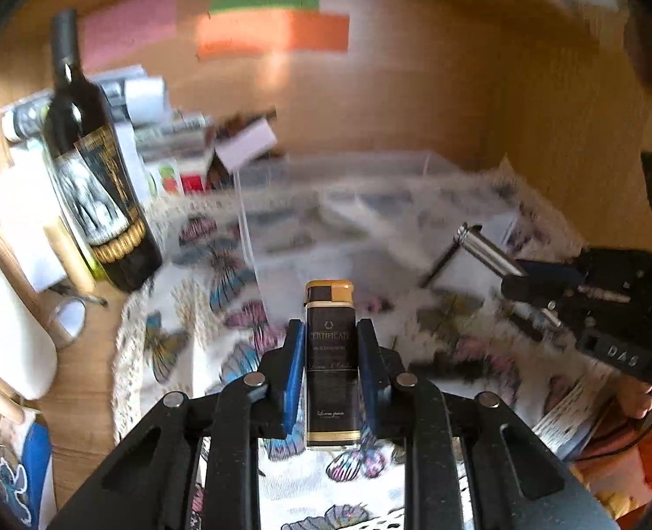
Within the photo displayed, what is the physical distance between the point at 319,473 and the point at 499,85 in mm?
621

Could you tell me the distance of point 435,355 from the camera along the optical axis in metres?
0.194

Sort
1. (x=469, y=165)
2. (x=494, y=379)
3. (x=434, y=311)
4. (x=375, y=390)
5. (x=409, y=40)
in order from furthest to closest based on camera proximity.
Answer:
1. (x=469, y=165)
2. (x=409, y=40)
3. (x=434, y=311)
4. (x=494, y=379)
5. (x=375, y=390)

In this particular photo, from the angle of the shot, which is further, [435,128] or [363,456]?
[435,128]

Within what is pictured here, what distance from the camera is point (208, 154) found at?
263 millimetres

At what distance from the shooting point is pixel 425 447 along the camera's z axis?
5.0 centimetres

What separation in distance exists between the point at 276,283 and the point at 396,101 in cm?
36.3

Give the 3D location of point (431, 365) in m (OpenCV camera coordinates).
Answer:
(0.081, 0.078, 0.187)

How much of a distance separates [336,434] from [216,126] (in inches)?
14.88

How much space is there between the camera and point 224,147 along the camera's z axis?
27.8 centimetres

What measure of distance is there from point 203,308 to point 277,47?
33.0 centimetres

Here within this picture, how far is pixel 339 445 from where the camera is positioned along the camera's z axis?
0.299 feet

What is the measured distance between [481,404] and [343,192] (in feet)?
0.876

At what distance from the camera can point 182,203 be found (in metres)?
0.265

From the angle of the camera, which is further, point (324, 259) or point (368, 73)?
point (368, 73)

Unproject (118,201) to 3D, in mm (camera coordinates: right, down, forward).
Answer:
(-181, -54, 180)

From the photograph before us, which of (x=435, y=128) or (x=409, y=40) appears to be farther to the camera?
(x=435, y=128)

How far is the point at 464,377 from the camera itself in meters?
0.179

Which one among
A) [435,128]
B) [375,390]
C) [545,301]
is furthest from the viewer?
[435,128]

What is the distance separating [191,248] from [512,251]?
387 mm

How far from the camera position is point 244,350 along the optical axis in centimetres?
19.1

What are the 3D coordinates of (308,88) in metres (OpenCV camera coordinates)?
(-0.026, -0.248, 0.323)

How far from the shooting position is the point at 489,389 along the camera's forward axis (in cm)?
16.8
